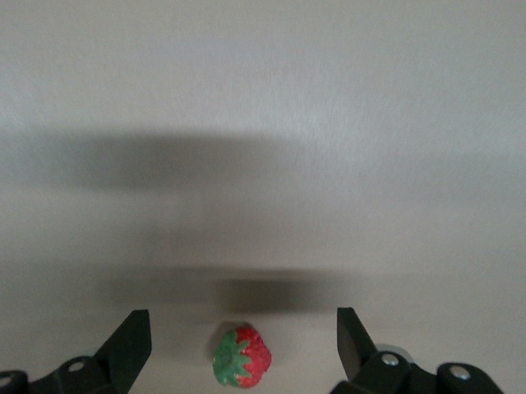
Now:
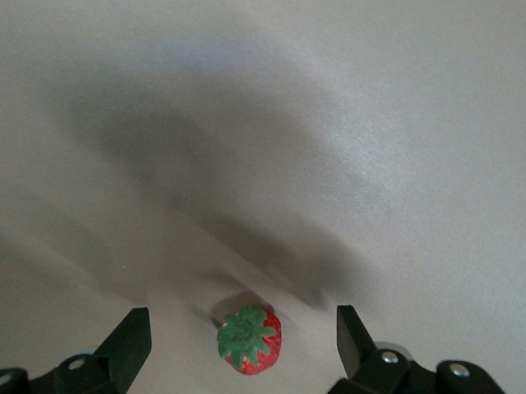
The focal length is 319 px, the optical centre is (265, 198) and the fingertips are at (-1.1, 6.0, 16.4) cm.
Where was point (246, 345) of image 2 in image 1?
[232, 366]
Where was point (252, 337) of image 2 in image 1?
[233, 357]
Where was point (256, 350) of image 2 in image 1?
[241, 365]
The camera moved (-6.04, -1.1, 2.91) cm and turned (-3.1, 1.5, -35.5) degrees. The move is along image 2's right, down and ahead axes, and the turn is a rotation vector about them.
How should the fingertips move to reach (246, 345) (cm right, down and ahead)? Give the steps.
Match in image 1: (232, 366)
Lens distortion: small
Without the rotation = (232, 366) rotated by (3.1, -1.5, 35.5) degrees = (140, 295)
Shift in x = 140 - 246 = -106 px
Pixels from centre = 140 - 265 = -125 px
Depth = (focal length · move right - pixels from centre · move ahead) / shift = (319 · (-6.04) - (-125) · 2.91) / (-106) = (-1926.76 - (-363.75)) / (-106) = -1563.01 / (-106) = 14.7 cm
Right of the camera = (x - centre x) · depth / focal length = (246 - 265) · 14.7 / 319 = -0.9 cm
Down from the camera = (y - centre y) · depth / focal length = (345 - 198) · 14.7 / 319 = 6.8 cm
Offset = (right, down, depth) - fingertips = (-0.9, 6.8, 14.7) - (-1.1, 6.0, 16.4) = (0.2, 0.8, -1.7) cm
Would the fingertips close on that exact spot? yes
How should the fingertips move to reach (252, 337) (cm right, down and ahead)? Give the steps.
Match in image 1: (233, 357)
Lens distortion: small
Without the rotation = (233, 357) rotated by (3.1, -1.5, 35.5) degrees = (146, 289)
Shift in x = 146 - 252 = -106 px
Pixels from centre = 146 - 265 = -119 px
Depth = (focal length · move right - pixels from centre · move ahead) / shift = (319 · (-6.04) - (-119) · 2.91) / (-106) = (-1926.76 - (-346.29)) / (-106) = -1580.47 / (-106) = 14.9 cm
Right of the camera = (x - centre x) · depth / focal length = (252 - 265) · 14.9 / 319 = -0.6 cm
Down from the camera = (y - centre y) · depth / focal length = (337 - 198) · 14.9 / 319 = 6.5 cm
Offset = (right, down, depth) - fingertips = (-0.6, 6.5, 14.9) - (-1.1, 6.0, 16.4) = (0.5, 0.5, -1.5) cm
Would the fingertips close on that exact spot? yes
